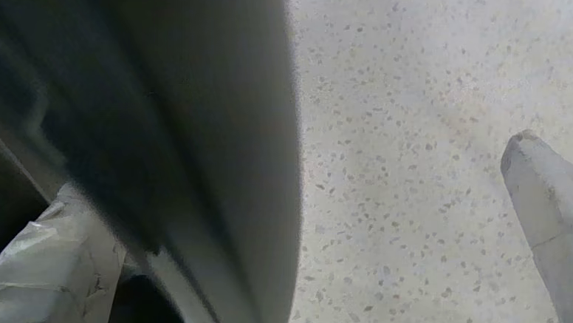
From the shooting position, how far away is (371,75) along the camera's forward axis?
0.258 metres

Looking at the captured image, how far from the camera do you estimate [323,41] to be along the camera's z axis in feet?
0.895

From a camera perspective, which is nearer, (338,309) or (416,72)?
(338,309)

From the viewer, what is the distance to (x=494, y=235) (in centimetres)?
20.6

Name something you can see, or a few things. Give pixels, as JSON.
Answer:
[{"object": "loop handle", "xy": [224, 135]}]

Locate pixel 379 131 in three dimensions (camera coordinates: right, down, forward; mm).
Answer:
(46, -15, 236)

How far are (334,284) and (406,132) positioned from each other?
86mm

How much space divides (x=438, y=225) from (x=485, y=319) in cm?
4.2

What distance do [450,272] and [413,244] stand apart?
0.019 meters

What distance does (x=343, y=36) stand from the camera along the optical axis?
0.903 ft

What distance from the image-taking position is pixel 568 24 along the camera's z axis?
283 millimetres

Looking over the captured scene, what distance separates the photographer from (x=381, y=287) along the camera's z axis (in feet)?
0.637

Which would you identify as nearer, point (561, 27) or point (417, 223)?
point (417, 223)

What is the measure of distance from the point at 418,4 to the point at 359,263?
0.174 m

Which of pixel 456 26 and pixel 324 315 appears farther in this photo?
pixel 456 26

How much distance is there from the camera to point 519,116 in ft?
0.797

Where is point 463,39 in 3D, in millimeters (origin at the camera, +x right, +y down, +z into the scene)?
(101, -70, 275)

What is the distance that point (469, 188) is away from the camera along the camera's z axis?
8.58 inches
